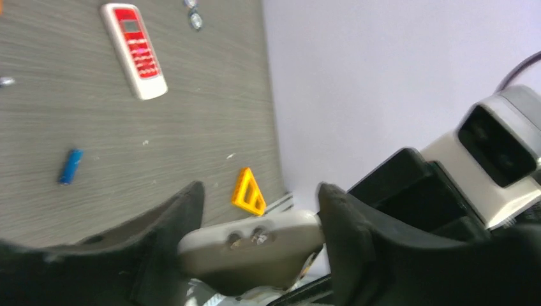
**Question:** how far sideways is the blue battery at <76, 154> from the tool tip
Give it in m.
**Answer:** Left: 0.222 m.

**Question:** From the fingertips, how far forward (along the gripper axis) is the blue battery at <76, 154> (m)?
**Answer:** 0.121 m.

